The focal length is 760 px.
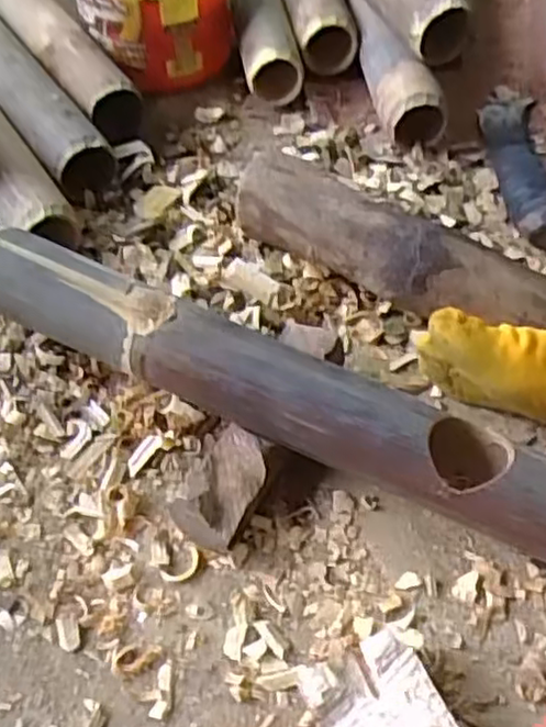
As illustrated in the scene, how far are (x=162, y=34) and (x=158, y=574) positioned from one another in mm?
498

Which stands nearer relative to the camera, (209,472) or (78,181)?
(209,472)

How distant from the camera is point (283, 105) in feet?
2.361

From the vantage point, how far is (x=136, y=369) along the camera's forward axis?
18.87 inches

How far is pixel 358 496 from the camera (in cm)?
49.3

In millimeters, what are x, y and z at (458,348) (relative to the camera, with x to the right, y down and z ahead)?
(116, -8, 475)

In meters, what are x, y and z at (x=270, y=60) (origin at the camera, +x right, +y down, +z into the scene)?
(-0.002, -0.269, 0.700)

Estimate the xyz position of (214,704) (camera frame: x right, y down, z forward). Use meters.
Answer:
(-0.033, 0.193, 0.417)

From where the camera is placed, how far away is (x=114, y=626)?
441 millimetres

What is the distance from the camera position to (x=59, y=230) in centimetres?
58.0

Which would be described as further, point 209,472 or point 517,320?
point 517,320

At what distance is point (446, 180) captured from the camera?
25.85 inches

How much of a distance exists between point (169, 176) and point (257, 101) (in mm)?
122

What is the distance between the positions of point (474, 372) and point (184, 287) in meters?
0.224

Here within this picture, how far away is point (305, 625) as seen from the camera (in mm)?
445

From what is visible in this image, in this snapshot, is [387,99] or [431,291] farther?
[387,99]

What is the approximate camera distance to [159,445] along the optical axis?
505 mm

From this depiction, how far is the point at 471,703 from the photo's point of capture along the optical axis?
1.381ft

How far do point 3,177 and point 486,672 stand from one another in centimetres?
48.6

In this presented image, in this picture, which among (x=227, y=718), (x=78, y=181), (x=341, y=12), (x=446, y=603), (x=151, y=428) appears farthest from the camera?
(x=341, y=12)

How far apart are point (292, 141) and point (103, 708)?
50.5 cm

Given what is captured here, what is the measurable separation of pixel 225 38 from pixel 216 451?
510mm

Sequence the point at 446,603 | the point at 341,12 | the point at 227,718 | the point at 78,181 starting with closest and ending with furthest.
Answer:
the point at 227,718, the point at 446,603, the point at 78,181, the point at 341,12
